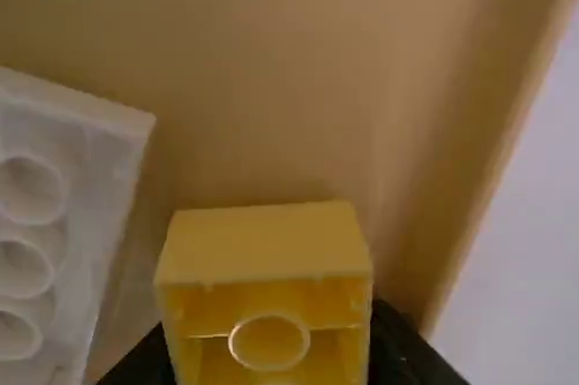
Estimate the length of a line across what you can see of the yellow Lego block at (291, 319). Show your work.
Actual size ≈ 3.1 cm
Endpoints: (163, 319), (369, 319)
Size in the image = 369 − 163 = 206 px
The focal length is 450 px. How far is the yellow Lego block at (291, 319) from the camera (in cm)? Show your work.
Distance from the camera = focal length × actual size / size in the image = 450 × 3.1 / 206 = 6.8 cm
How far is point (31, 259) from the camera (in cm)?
8.0
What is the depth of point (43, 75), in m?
0.076
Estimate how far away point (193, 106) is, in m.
0.079
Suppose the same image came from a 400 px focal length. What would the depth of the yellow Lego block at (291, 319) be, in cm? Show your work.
Distance from the camera = focal length × actual size / size in the image = 400 × 3.1 / 206 = 6.0 cm
